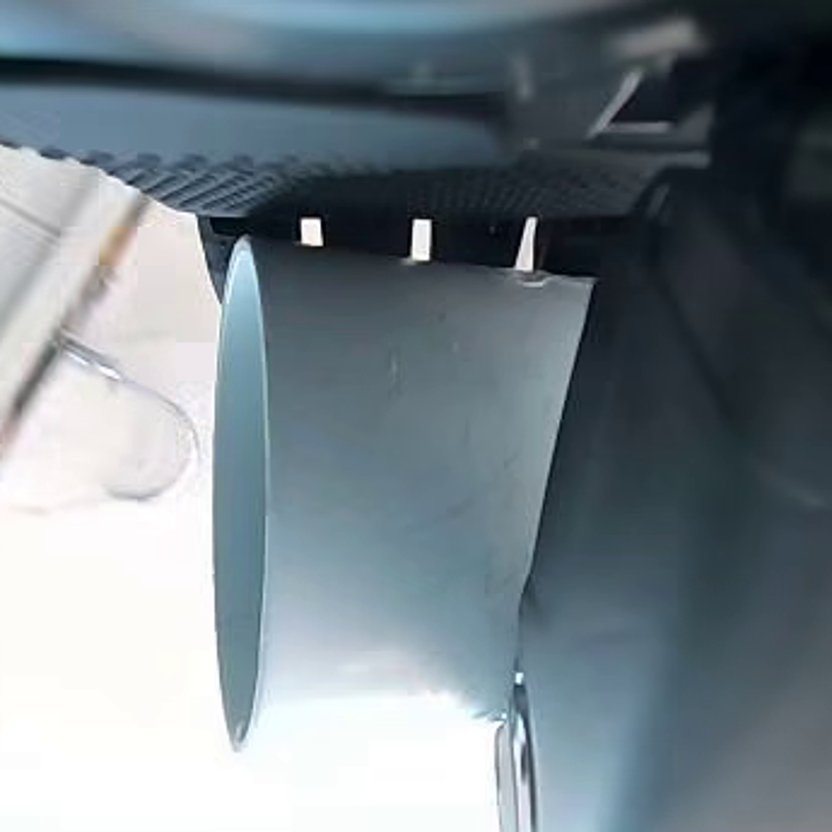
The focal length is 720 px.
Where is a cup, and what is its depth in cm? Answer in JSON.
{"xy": [396, 478], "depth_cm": 8.7}
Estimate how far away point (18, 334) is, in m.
0.89
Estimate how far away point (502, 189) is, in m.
0.09
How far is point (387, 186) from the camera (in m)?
0.09
